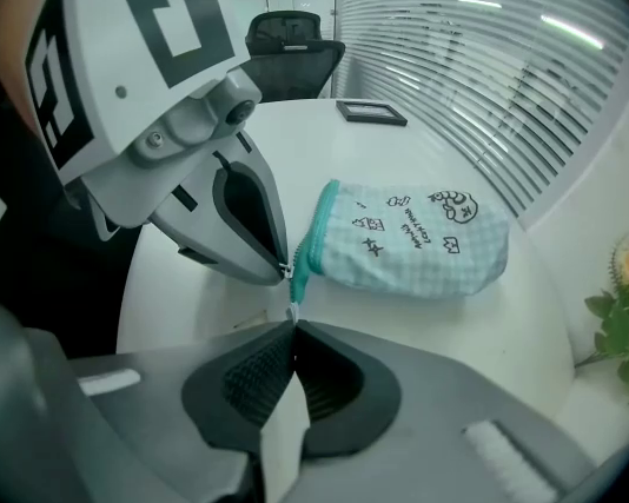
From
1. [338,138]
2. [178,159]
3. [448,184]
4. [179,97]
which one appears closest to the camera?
[179,97]

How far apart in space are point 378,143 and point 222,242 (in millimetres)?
337

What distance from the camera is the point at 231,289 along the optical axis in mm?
156

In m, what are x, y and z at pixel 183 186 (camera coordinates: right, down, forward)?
(-0.074, -0.036, 0.081)

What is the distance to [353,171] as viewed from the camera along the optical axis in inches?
9.76

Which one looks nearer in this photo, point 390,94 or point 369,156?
point 369,156

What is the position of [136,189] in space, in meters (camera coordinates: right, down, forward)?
(-0.085, -0.028, 0.058)

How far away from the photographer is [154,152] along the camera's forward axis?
0.056m

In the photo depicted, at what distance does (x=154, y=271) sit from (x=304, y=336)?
190 mm

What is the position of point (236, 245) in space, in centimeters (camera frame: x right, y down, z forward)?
(-5.1, -0.3, 10.9)

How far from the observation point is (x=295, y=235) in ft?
0.620

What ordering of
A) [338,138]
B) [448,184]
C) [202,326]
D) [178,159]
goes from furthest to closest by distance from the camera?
[338,138] > [448,184] > [202,326] > [178,159]

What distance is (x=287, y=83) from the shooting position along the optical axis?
64.2 centimetres

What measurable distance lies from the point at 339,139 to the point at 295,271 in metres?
0.281

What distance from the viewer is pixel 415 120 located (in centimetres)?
38.8

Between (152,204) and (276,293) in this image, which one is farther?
(276,293)

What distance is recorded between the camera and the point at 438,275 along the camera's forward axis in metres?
0.122

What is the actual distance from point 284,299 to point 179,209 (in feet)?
0.363

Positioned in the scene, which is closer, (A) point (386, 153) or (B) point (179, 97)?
(B) point (179, 97)

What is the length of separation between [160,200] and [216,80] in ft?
0.239

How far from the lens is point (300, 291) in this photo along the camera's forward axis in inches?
5.40

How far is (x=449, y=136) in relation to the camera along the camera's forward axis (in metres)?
0.343

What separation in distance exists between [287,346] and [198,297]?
0.396ft
